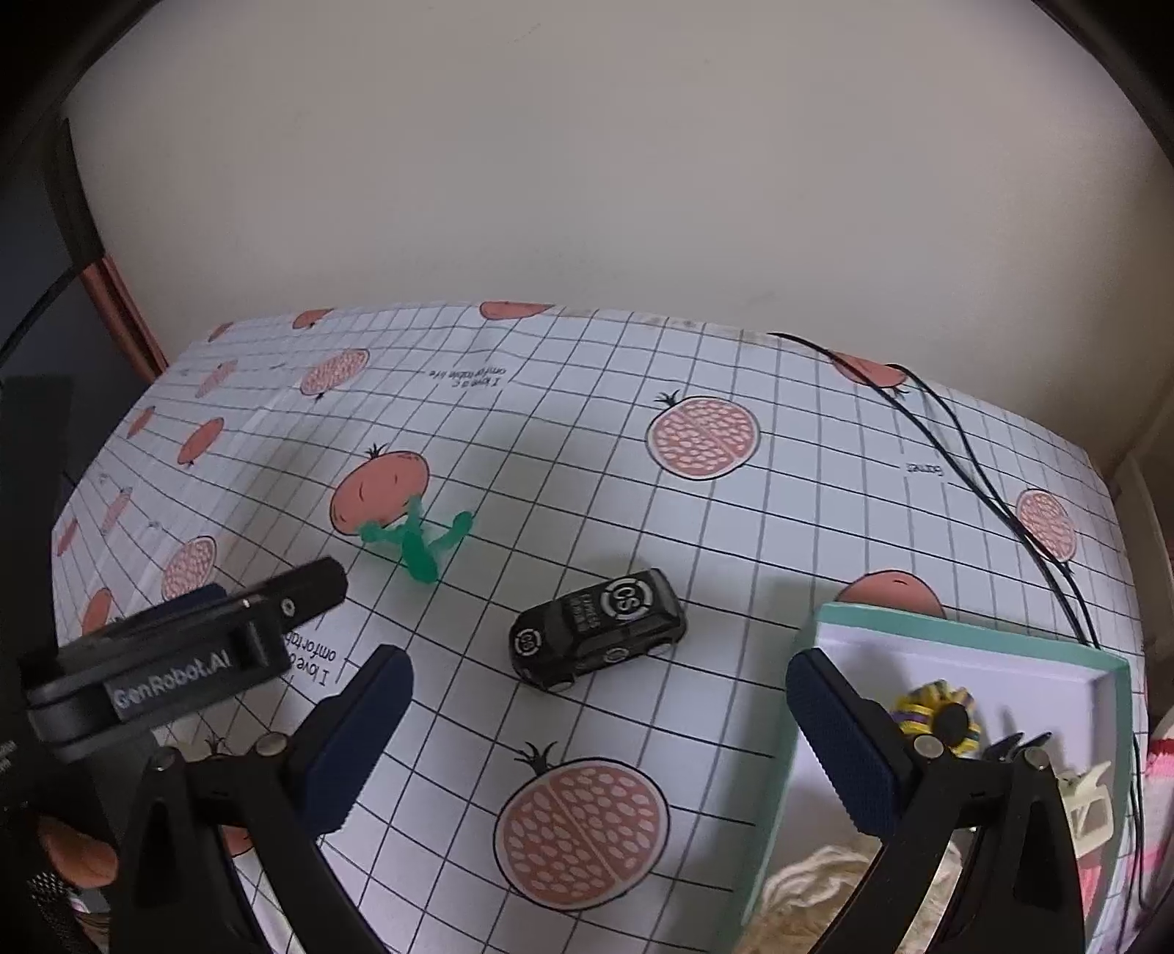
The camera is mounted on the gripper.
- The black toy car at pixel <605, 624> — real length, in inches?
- about 2.8 in
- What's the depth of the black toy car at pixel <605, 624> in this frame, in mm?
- about 165 mm
